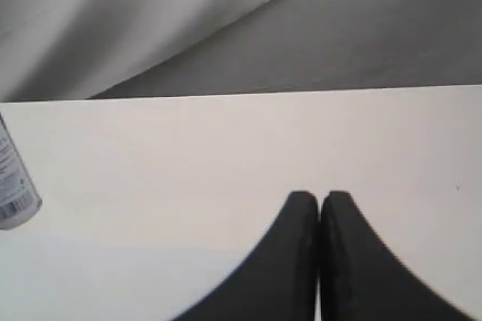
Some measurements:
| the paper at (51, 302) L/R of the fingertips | Left |
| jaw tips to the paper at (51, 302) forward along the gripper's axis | 26 centimeters |
